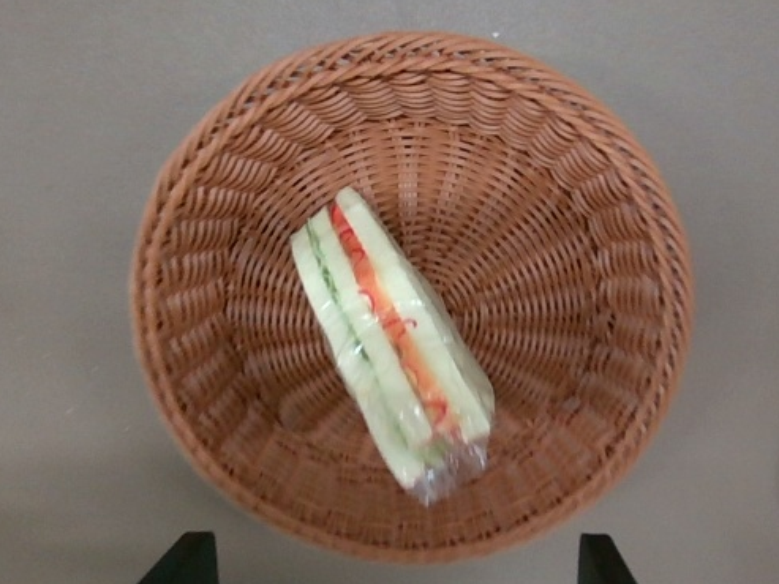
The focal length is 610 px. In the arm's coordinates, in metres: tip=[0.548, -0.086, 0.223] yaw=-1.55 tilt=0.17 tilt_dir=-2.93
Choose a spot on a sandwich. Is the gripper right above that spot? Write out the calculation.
Sandwich: pixel (389, 338)
Going straight down, the gripper lands at: (411, 380)
Offset right in the image ≈ -0.010 m
Offset up in the image ≈ 0.014 m
Image right, in the arm's axes = (cos(yaw), sin(yaw)) = (cos(-1.55), sin(-1.55)) = (0.021, -1.000)
Image up, in the arm's axes = (-sin(yaw), cos(yaw)) = (1.000, 0.021)
Move = offset right × image right + offset up × image up = -0.010 × (0.021, -1.000) + 0.014 × (1.000, 0.021) = (0.014, 0.010) m
Goal = tip + move = (0.548, -0.086) + (0.014, 0.010) = (0.562, -0.076) m
Length of the move = √(0.014² + 0.010²) = 0.017 m
Lined up (within 0.02 m)? 0.017 < 0.02, so yes
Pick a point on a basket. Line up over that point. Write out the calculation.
Basket: pixel (571, 228)
Going straight down, the gripper lands at: (411, 380)
Offset right in the image ≈ 0.091 m
Offset up in the image ≈ 0.053 m
Image right, in the arm's axes = (cos(yaw), sin(yaw)) = (cos(-1.55), sin(-1.55)) = (0.021, -1.000)
Image up, in the arm's axes = (-sin(yaw), cos(yaw)) = (1.000, 0.021)
Move = offset right × image right + offset up × image up = 0.091 × (0.021, -1.000) + 0.053 × (1.000, 0.021) = (0.055, -0.090) m
Goal = tip + move = (0.548, -0.086) + (0.055, -0.090) = (0.603, -0.176) m
Length of the move = √(0.055² + (-0.090)²) = 0.105 m
Lined up already (within 0.02 m)? 0.105 ≥ 0.02, so no
